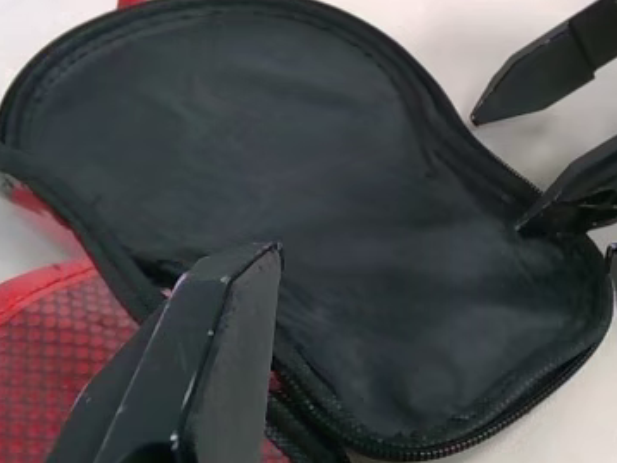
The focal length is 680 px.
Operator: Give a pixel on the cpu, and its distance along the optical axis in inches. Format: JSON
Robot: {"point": null, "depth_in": null}
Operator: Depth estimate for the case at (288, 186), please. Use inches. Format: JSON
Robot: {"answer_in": 10.2}
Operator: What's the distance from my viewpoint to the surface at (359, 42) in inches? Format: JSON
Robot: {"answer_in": 12.3}
